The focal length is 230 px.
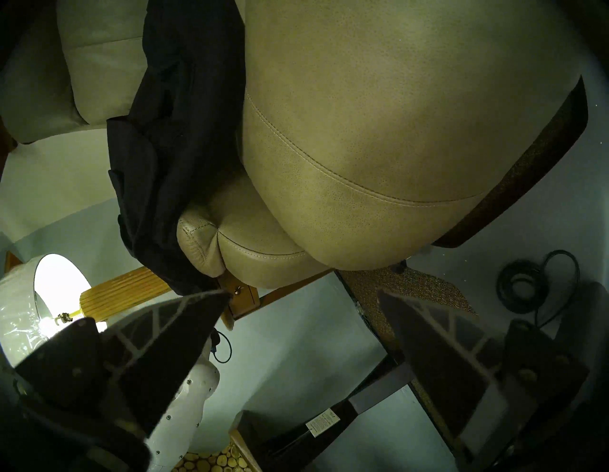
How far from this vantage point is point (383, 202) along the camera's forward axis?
0.697ft

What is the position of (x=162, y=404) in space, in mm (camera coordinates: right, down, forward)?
(-48, 60, 68)

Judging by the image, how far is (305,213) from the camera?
27.3 cm

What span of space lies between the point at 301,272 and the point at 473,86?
34.8cm

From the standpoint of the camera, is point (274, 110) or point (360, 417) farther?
point (360, 417)

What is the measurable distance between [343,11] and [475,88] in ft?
0.30

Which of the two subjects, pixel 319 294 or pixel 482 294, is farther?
pixel 319 294

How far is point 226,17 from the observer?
0.694ft

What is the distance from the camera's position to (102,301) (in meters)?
0.66

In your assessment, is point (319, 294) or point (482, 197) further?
point (319, 294)

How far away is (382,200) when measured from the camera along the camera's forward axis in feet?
0.69

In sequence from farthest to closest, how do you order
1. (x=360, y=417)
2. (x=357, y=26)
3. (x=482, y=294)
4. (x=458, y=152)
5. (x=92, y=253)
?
(x=92, y=253), (x=360, y=417), (x=482, y=294), (x=458, y=152), (x=357, y=26)

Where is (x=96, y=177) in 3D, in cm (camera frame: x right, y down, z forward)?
(-117.5, -31.1, 115.2)

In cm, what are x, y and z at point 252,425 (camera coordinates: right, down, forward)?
(-20.3, 81.0, 85.4)

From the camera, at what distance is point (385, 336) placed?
1099 millimetres

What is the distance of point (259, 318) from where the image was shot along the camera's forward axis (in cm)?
111.5

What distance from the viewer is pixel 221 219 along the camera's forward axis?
35.3cm

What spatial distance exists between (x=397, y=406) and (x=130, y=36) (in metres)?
1.62

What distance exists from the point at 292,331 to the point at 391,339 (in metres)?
0.47

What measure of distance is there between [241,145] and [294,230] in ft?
0.51

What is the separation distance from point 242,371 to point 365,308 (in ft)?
2.20

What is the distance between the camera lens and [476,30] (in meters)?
0.09

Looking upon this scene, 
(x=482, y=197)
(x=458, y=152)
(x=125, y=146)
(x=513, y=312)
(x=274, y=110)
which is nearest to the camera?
(x=458, y=152)
